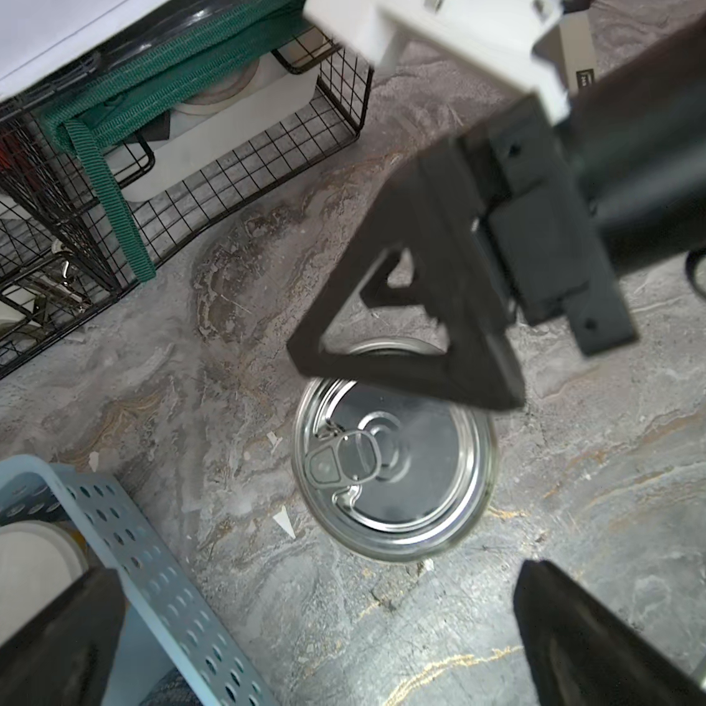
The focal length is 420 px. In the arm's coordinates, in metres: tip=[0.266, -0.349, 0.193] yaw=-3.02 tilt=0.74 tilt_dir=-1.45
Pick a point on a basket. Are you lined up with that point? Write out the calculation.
Basket: at (174, 634)
Going straight down, the gripper lands at: (318, 505)
Offset right in the image: about -0.064 m
Offset up in the image: about -0.045 m
Image right, in the arm's axes = (cos(yaw), sin(yaw)) = (cos(-3.02), sin(-3.02)) = (-0.993, -0.121)
Image up, in the arm's axes = (-sin(yaw), cos(yaw)) = (0.121, -0.993)
Move = offset right * image right + offset up * image up = -0.064 * (-0.993, -0.121) + (-0.045) * (0.121, -0.993) = (0.058, 0.052) m
Target = tip + move = (0.266, -0.349) + (0.058, 0.052) = (0.324, -0.297) m
Distance to move = sqrt(0.058^2 + 0.052^2) = 0.078 m
Lined up (within 0.02 m)? 0.078 >= 0.02, so no
